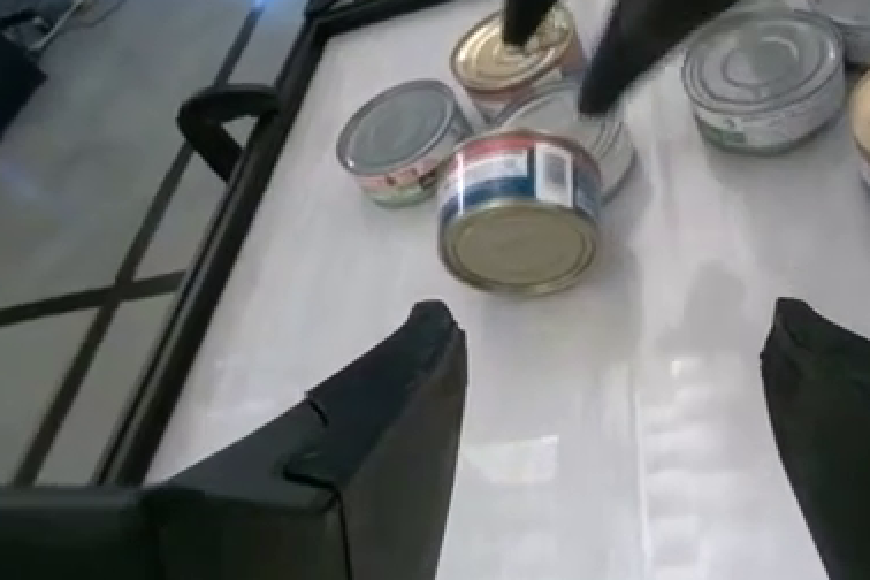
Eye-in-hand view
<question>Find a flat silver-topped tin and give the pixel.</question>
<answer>(608, 139)</answer>
